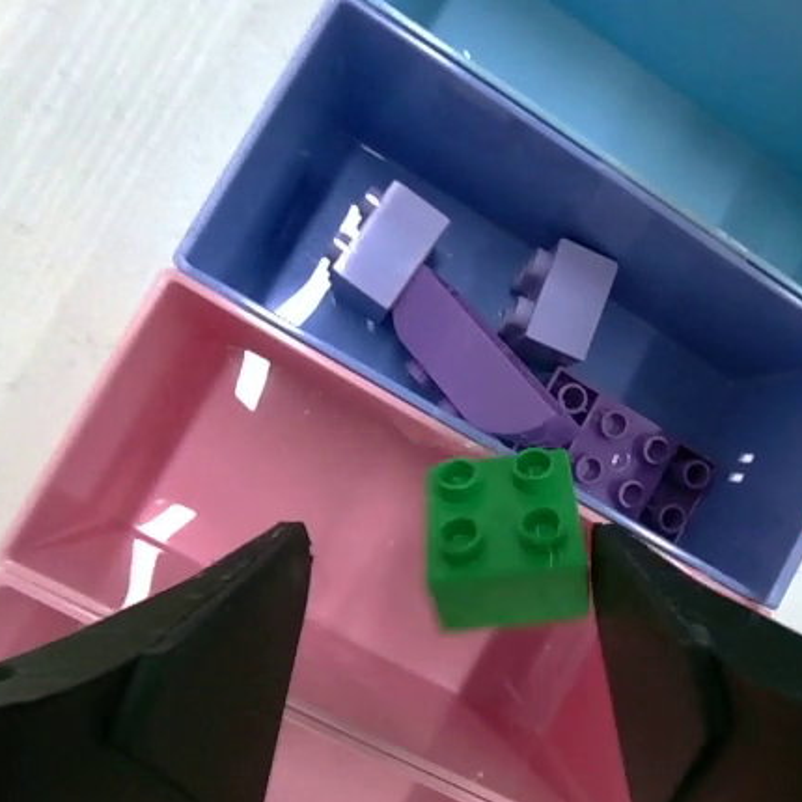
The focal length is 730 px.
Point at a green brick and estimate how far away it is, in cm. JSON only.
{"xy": [508, 558], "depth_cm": 13.8}
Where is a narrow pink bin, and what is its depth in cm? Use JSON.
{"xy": [450, 763], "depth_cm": 17.9}
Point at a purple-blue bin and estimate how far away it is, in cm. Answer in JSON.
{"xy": [705, 345], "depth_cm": 24.2}
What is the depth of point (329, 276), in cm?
20.8
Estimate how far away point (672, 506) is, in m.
0.230
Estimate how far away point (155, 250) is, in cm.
22.4
